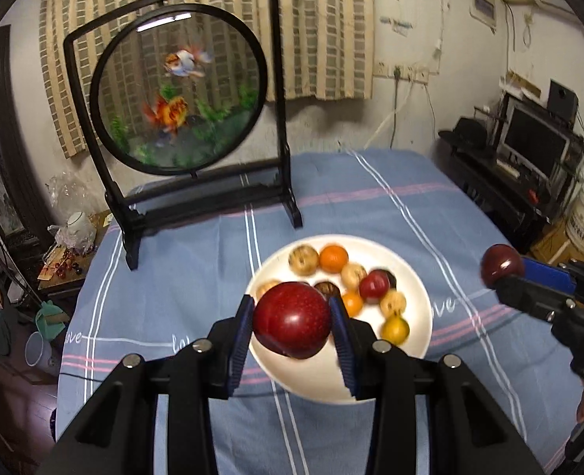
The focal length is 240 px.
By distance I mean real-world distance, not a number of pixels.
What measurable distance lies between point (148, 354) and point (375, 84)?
1236 millimetres

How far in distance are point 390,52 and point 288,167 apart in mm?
936

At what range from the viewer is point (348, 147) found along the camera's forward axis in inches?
44.86

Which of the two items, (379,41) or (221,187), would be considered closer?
(221,187)

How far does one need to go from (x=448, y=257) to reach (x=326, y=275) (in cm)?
22.7

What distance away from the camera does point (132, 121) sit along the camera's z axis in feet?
0.967

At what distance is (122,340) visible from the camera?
0.280 metres

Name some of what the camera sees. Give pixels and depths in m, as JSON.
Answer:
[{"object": "blue striped tablecloth", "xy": [181, 272], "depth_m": 0.380}, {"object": "white plate", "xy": [423, 304], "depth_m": 0.292}, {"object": "large red plum", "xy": [293, 318], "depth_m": 0.100}]

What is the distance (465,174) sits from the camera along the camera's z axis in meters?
0.967

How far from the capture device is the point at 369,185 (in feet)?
1.695

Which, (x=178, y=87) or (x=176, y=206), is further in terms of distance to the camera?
(x=176, y=206)

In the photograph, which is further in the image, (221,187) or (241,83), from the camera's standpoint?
(221,187)

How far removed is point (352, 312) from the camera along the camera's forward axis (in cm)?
29.4

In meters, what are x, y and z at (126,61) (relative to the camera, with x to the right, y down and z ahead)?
(-0.250, -0.267, 0.224)

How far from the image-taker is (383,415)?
0.049m

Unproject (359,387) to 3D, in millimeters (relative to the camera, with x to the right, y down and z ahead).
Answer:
(22, 49, 66)

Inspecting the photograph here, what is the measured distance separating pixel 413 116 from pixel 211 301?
125.3 centimetres

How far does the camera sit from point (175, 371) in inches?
2.43
